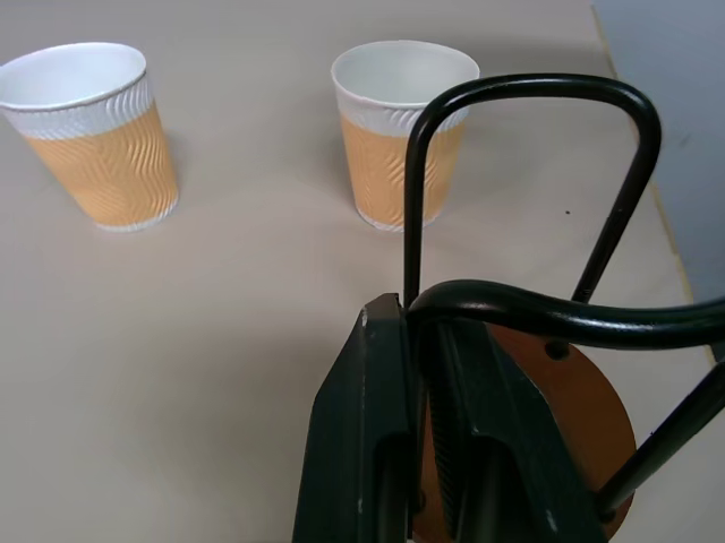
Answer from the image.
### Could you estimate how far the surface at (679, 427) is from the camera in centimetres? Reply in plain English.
The picture puts the surface at (679, 427) at a depth of 9 centimeters.

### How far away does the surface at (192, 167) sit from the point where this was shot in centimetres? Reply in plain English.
The estimated depth of the surface at (192, 167) from the camera is 31 centimeters.

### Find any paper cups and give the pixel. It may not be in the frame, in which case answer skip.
(96, 136)

